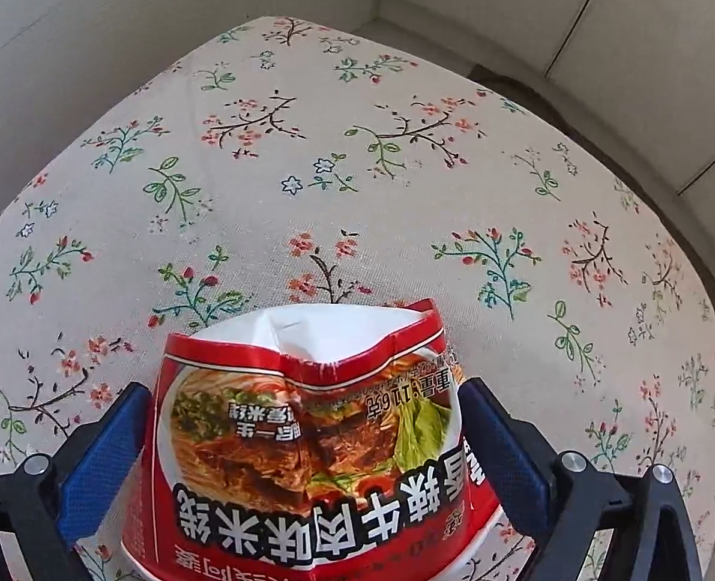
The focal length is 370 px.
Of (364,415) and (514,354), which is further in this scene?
(514,354)

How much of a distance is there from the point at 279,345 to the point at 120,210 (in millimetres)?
111

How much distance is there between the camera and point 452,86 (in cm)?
18.6

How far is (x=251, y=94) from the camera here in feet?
0.568

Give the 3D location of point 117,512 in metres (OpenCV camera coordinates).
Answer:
(-0.082, 0.082, 0.094)

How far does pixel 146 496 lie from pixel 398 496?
0.216 feet

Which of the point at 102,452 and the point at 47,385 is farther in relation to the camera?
the point at 47,385

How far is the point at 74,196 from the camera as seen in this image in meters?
0.135

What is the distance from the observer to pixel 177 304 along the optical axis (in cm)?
12.4

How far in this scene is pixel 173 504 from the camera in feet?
0.236

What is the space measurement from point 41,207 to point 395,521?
0.199m

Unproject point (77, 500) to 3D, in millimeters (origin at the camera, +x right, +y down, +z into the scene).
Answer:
(-57, 46, 52)

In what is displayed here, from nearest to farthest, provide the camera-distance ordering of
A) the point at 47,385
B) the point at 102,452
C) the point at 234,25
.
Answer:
the point at 102,452, the point at 47,385, the point at 234,25

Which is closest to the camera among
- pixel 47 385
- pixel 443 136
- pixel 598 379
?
pixel 47 385

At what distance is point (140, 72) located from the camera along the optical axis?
30.5cm

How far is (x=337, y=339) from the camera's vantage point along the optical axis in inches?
3.43

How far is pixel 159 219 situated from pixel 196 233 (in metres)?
0.019

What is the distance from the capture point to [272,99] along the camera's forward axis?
0.565 ft

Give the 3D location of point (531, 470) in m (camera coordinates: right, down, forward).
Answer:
(0.040, 0.040, 0.069)

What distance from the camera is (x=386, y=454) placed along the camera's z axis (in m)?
0.080

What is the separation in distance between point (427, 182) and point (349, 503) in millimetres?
131

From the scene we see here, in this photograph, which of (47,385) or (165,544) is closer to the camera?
(165,544)

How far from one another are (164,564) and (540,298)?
167 mm
